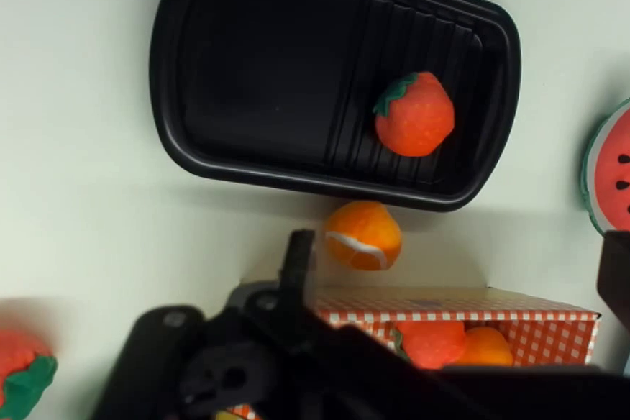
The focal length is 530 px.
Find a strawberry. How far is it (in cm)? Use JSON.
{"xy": [416, 115], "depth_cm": 34.3}
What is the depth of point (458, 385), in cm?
8.7
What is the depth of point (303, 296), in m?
0.123
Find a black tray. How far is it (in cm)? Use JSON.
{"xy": [266, 79], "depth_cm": 34.4}
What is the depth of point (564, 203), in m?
0.478
